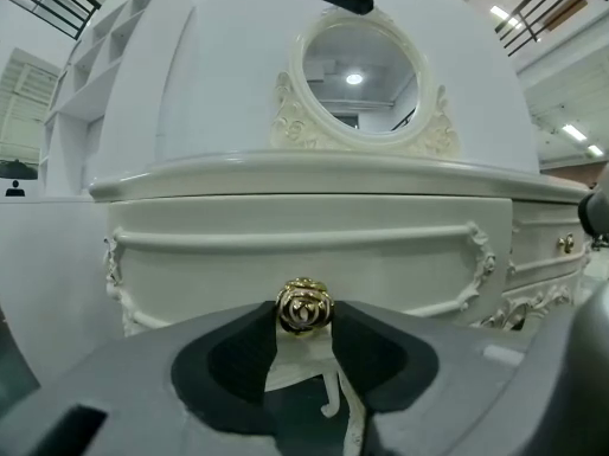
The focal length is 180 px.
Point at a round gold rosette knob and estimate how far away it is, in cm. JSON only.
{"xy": [305, 302], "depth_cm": 9.7}
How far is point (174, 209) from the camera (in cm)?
10.9
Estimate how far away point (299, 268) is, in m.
0.113
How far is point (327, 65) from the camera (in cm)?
54.4
